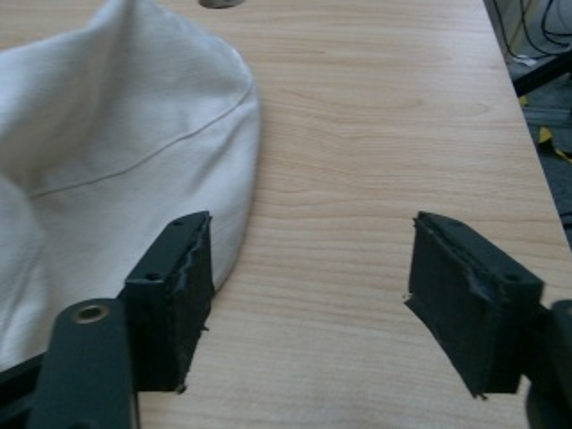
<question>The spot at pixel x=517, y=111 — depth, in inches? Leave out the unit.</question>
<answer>9.9</answer>
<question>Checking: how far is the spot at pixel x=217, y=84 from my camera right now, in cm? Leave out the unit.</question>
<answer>24.5</answer>
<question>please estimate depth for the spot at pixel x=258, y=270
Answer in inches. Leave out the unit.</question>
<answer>7.2</answer>
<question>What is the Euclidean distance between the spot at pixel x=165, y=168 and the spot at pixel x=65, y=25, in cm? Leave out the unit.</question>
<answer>25.2</answer>
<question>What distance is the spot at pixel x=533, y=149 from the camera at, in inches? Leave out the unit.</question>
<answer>9.0</answer>
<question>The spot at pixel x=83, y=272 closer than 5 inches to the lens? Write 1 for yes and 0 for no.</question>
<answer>0</answer>
